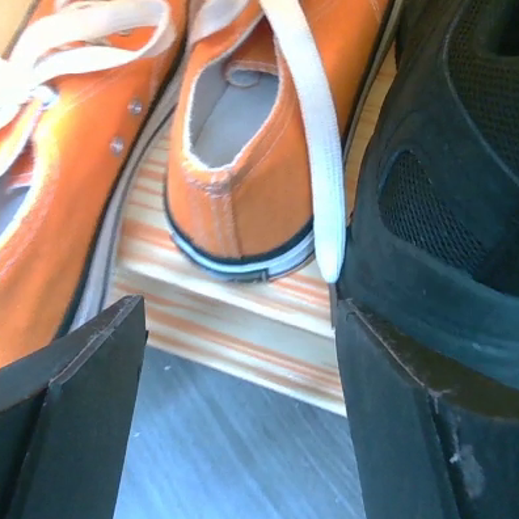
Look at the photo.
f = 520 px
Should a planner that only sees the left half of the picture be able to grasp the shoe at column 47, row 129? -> yes
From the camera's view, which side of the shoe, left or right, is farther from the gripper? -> left
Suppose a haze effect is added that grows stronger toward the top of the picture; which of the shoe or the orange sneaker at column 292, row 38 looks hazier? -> the orange sneaker
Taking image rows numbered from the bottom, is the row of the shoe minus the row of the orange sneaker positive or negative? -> negative
